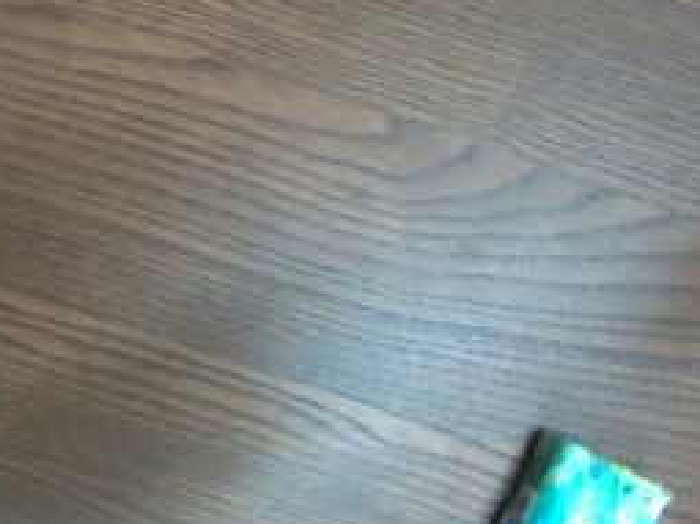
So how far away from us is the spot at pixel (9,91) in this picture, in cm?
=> Approximately 37 centimeters.
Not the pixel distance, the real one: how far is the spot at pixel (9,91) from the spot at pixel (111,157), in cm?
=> Approximately 5 centimeters.
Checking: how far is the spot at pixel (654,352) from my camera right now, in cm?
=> Approximately 41 centimeters.
